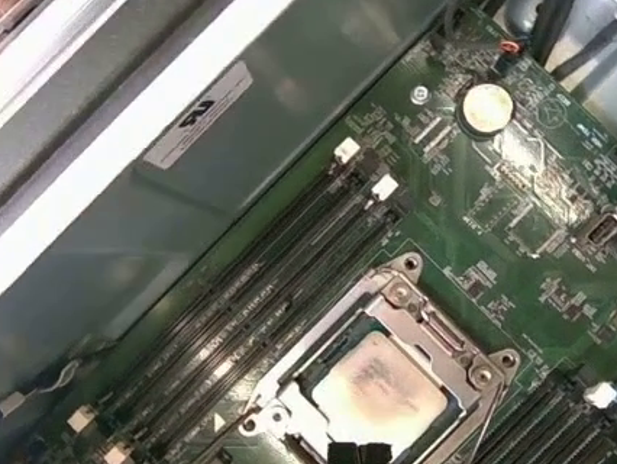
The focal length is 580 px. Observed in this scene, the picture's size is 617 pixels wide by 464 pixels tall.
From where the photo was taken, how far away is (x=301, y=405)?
0.226 m

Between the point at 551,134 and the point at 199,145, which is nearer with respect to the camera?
the point at 199,145

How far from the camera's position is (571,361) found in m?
0.229

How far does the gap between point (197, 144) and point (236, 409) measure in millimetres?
132

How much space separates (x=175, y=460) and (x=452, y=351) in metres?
0.122

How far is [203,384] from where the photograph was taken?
0.774 ft

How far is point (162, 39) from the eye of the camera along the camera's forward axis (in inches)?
3.59

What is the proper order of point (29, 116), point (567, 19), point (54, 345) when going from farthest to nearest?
1. point (567, 19)
2. point (54, 345)
3. point (29, 116)

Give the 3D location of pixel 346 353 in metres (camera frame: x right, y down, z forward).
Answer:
(0.015, 0.048, 0.229)

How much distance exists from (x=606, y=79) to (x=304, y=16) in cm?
17.7

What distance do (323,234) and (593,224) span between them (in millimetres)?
106

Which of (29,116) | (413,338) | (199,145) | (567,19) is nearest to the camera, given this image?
(29,116)

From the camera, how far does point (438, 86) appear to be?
238 millimetres

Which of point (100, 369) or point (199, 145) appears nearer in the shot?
point (199, 145)

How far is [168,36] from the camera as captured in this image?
0.300 ft

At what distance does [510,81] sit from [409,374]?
0.416 feet

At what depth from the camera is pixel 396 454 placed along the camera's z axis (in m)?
0.222

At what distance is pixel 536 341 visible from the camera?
230 mm

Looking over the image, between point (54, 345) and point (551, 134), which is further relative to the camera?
point (551, 134)

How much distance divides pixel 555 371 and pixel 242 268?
0.438ft

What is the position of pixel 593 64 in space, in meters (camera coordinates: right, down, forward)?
(0.125, -0.074, 0.250)

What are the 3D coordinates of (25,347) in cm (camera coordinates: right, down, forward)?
(-8.1, 3.3, 16.5)

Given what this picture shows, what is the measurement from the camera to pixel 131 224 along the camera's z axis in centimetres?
15.0
